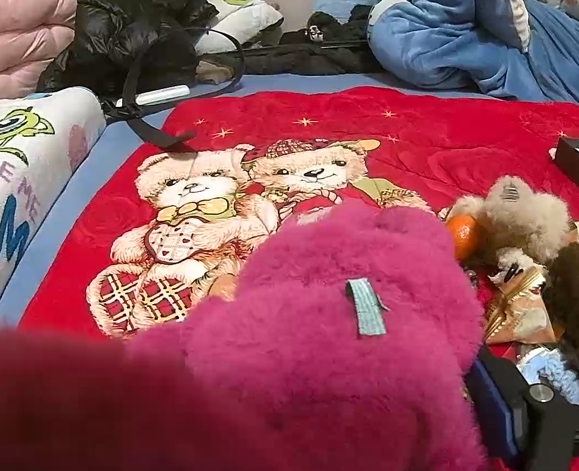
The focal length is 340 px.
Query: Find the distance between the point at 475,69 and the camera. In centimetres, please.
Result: Approx. 63.1 cm.
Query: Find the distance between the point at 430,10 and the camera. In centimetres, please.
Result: Approx. 60.4 cm.
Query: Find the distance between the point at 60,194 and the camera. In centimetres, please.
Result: Approx. 37.2 cm.
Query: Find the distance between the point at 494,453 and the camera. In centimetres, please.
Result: Approx. 5.7 cm.
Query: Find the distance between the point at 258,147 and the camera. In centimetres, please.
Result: Approx. 40.6 cm.
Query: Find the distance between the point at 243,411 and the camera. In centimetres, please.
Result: Approx. 6.4 cm.
